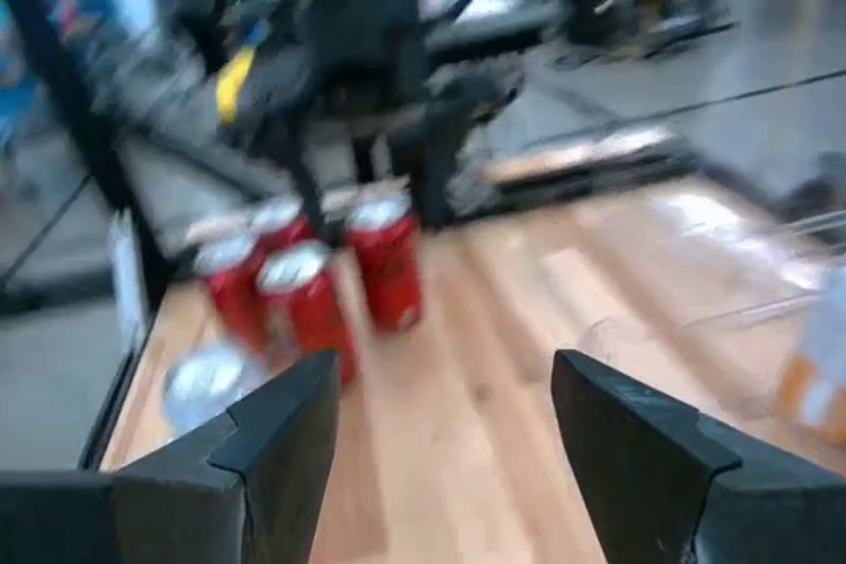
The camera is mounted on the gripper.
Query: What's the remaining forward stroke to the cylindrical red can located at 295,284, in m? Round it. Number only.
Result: 0.27
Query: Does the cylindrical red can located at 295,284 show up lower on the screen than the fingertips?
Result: no
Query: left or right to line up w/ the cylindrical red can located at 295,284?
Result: left
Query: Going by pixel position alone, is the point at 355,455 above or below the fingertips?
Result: below
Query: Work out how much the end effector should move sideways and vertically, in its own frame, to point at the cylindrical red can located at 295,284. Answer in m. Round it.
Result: 0.09 to the left / 0.08 down
